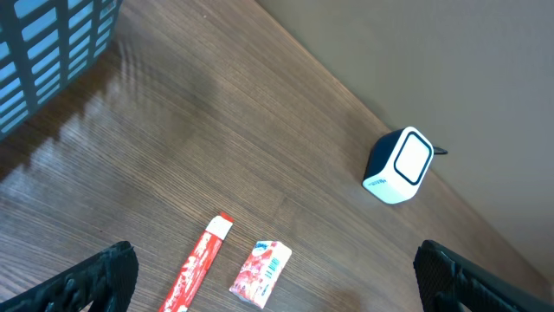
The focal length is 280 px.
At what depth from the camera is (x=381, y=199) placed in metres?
0.543

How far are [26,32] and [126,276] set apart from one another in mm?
168

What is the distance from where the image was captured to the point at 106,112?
0.328 metres

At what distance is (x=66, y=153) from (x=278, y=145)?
273mm

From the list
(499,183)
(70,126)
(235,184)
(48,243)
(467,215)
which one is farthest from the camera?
(467,215)

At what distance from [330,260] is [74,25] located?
1.387ft

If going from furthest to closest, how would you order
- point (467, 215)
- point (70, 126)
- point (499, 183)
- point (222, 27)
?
point (467, 215) > point (499, 183) > point (222, 27) > point (70, 126)

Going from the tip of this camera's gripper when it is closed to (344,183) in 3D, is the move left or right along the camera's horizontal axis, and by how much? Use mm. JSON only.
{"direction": "right", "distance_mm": 120}

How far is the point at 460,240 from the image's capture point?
25.85 inches

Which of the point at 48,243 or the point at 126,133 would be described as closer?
the point at 48,243

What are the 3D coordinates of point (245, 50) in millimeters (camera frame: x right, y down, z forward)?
(-53, -174, 463)

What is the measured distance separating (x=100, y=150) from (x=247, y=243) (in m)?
0.211

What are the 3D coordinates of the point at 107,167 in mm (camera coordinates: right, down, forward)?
(-191, 13, 314)

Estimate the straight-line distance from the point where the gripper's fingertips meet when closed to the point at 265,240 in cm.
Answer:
30.9

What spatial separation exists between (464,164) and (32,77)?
0.725 m

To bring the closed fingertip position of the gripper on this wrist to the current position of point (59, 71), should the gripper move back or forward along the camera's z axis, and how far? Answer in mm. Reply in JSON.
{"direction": "forward", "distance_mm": 145}

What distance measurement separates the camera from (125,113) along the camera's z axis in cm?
33.9

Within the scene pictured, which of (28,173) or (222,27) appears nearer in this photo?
(28,173)

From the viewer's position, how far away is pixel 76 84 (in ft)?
1.047

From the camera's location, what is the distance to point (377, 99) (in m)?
0.573

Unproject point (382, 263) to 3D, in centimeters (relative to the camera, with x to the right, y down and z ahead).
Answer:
(18.7, 19.1, 50.1)

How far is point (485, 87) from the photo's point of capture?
466 millimetres

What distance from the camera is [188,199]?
0.351 meters

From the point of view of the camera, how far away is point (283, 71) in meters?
0.495

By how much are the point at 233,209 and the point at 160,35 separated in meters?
0.261

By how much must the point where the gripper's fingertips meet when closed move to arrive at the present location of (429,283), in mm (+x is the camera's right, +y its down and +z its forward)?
(48, 6, -9)

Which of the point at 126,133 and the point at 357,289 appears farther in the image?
the point at 357,289
